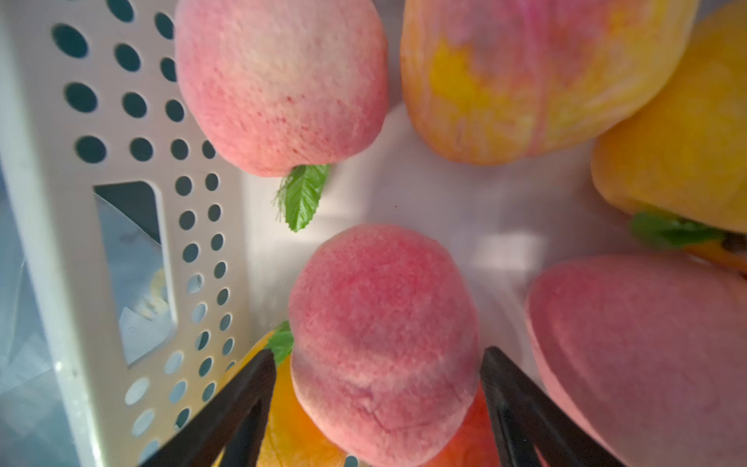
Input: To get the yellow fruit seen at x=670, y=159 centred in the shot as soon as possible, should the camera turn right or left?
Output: right
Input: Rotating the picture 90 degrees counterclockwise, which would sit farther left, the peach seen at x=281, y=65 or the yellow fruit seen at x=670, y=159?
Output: the peach
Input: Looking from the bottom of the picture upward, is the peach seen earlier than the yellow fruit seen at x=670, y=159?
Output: no
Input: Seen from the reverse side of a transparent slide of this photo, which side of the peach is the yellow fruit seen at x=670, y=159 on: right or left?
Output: left
